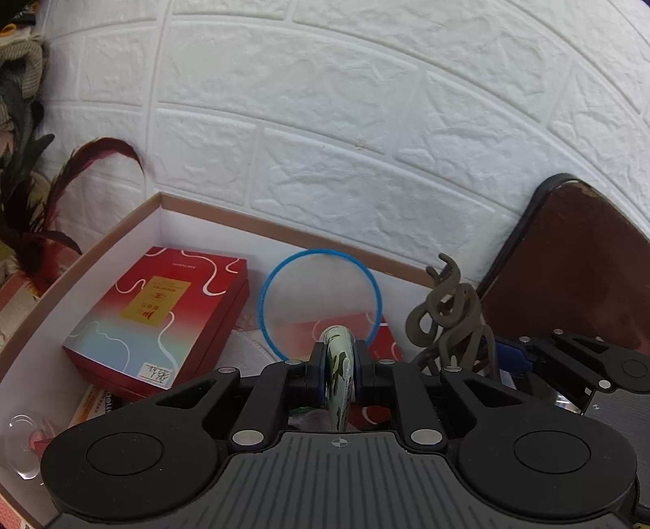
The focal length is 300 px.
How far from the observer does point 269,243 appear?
253mm

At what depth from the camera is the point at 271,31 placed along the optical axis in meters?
0.15

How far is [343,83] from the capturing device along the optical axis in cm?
17.6

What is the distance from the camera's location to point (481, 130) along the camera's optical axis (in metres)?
0.18

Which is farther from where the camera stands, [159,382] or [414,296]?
[414,296]

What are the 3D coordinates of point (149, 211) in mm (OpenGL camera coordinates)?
(-166, 57, -227)

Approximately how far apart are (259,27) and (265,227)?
161 millimetres

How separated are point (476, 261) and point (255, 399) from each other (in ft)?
0.76

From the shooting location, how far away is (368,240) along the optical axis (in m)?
0.25

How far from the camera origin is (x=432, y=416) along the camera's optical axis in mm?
66

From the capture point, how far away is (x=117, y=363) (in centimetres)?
14.4

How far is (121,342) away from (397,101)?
244 mm

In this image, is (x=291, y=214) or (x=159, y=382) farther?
(x=291, y=214)

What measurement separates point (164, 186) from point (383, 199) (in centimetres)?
19.3

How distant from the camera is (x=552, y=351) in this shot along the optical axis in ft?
0.44

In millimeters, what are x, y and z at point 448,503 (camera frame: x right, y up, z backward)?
(19, -40, -40)

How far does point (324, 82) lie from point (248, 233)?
0.14 m

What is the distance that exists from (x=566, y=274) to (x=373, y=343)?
0.640 ft

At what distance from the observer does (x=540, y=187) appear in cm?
19.6

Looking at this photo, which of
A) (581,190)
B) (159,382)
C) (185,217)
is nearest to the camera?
(159,382)

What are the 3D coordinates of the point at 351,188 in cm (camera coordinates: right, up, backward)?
(1.1, 6.6, -22.4)

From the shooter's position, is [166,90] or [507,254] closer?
[166,90]

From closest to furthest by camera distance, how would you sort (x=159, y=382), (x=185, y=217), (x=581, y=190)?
(x=159, y=382) < (x=581, y=190) < (x=185, y=217)
